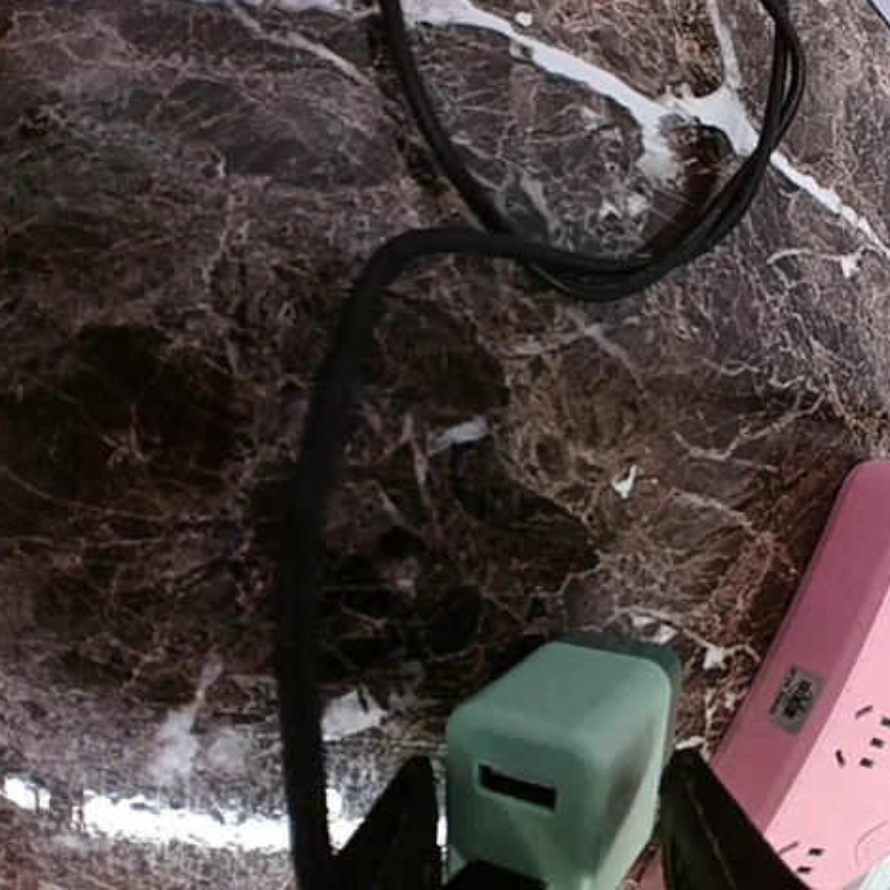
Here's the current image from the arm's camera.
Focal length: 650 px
* **finger alignment to the green plug near (564, 748):** Right: 1 mm and up: 13 mm
* **the pink triangular socket near (877, 682) L/R:** Right
* **the pink triangular socket near (877, 682) range from camera:** 146 mm
* **the green plug near (564, 748) camera distance:** 84 mm
